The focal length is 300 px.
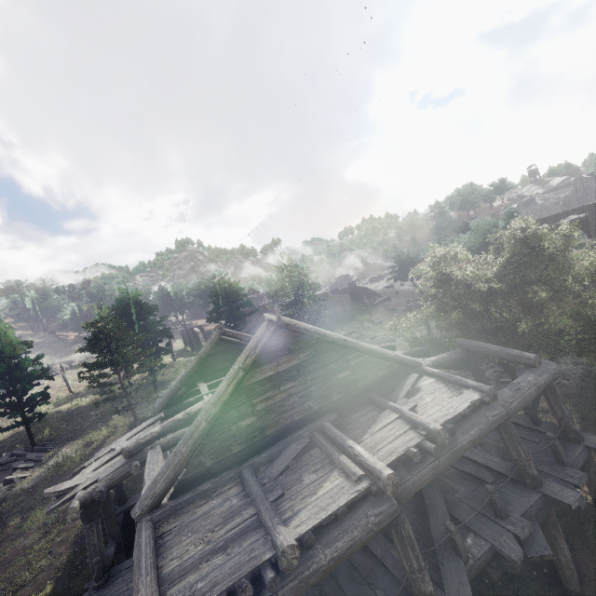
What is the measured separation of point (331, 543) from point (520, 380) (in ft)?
22.6

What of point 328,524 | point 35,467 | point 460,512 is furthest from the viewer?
point 35,467

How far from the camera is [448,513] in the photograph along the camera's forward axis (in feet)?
25.0

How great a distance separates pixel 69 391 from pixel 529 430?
4812 cm

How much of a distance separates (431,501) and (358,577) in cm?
269

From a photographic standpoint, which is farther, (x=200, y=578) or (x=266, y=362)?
(x=266, y=362)

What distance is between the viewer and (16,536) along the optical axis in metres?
14.7

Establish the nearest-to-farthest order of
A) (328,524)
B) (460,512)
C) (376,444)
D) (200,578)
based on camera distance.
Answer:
(200,578) < (328,524) < (376,444) < (460,512)

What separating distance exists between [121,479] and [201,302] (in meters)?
72.1

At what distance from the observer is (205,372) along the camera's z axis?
66.5ft

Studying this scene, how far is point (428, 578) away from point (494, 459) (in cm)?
455

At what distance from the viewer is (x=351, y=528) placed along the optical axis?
5543mm

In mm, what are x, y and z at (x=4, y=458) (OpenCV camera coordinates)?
(-21552, 11784, 21859)

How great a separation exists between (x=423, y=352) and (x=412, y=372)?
372 cm

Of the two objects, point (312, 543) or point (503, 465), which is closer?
point (312, 543)

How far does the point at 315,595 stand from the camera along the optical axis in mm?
6527

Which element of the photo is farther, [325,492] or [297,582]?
[325,492]

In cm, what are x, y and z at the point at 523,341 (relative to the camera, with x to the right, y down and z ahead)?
(827, 159, 1091)

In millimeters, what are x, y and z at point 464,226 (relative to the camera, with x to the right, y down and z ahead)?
(28815, -12349, 51656)

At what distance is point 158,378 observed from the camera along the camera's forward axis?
1454 inches

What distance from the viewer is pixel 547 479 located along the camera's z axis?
784 centimetres

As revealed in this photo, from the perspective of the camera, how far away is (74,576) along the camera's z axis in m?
11.6

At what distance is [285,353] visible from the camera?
26.5ft
